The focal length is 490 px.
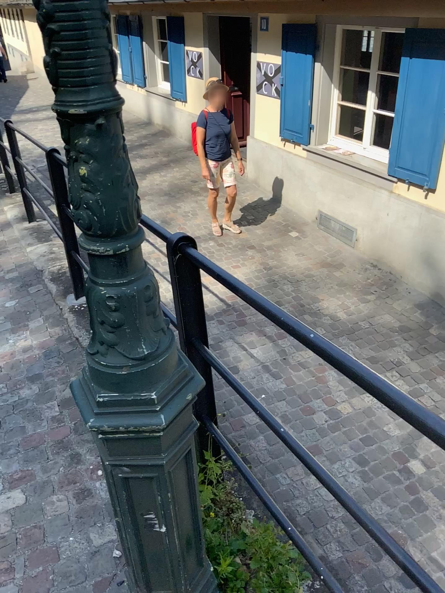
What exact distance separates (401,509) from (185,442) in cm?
239

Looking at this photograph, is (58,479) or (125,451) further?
(58,479)

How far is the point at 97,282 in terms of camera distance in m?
0.83

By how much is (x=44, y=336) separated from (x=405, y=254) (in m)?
3.49

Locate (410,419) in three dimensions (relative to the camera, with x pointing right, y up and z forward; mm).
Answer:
(290, -193, 766)

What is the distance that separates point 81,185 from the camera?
745 mm

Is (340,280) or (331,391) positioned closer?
(331,391)

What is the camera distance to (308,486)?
305 centimetres

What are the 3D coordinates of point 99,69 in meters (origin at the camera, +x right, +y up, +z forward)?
(-0.17, 0.31, 0.68)

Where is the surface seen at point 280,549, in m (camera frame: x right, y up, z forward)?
(0.18, -0.78, 1.52)

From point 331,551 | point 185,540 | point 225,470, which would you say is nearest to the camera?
point 185,540

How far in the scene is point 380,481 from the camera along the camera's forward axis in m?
3.10

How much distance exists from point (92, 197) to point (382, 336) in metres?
3.99

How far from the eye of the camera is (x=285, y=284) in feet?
16.4

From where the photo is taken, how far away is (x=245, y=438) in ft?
11.3

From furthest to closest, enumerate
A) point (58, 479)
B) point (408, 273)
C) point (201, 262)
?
point (408, 273) > point (58, 479) > point (201, 262)

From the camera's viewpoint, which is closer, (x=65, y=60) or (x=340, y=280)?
(x=65, y=60)

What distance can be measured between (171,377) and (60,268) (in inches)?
124

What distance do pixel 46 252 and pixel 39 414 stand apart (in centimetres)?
217

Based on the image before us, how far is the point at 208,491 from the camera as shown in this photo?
168 centimetres

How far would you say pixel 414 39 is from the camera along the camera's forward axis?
422cm

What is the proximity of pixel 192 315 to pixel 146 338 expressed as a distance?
2.02ft

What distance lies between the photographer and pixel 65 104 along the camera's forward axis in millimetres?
685
